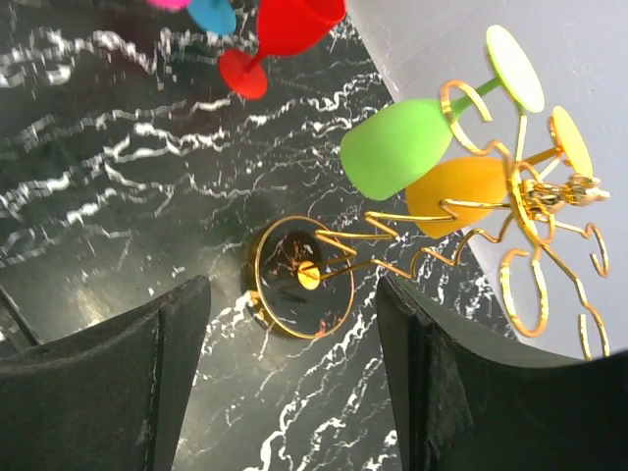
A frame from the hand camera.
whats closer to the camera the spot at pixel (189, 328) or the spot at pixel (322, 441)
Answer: The spot at pixel (189, 328).
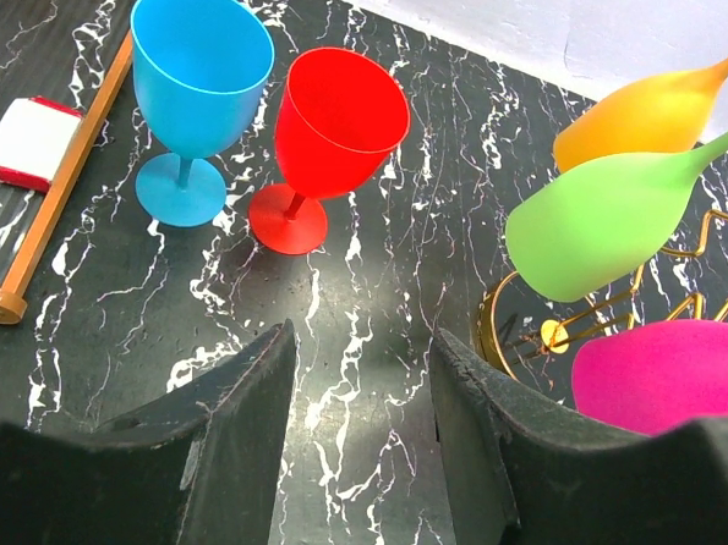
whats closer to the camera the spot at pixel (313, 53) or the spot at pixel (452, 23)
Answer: The spot at pixel (313, 53).
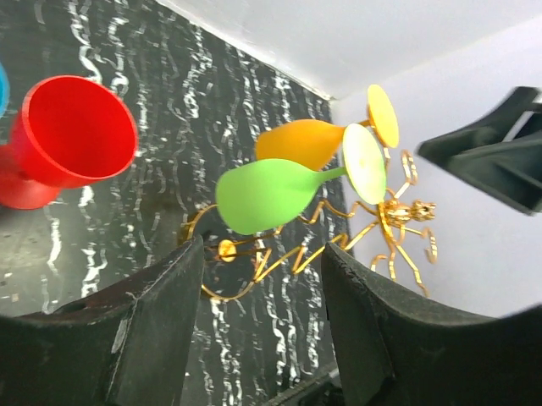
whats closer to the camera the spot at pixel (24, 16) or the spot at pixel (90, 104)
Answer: The spot at pixel (90, 104).
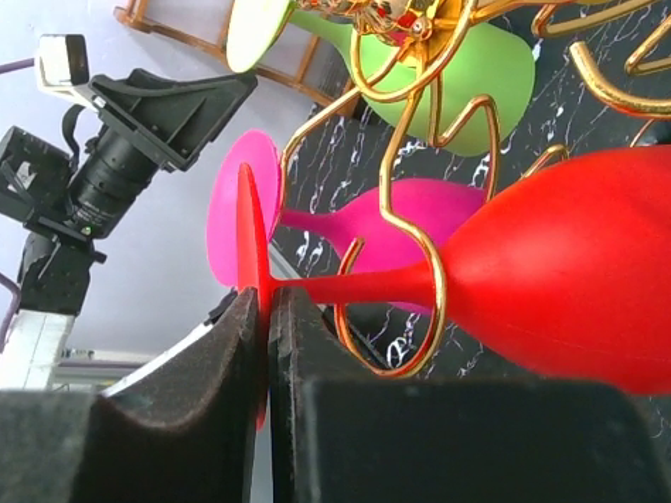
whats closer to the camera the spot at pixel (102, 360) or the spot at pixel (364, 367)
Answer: The spot at pixel (364, 367).
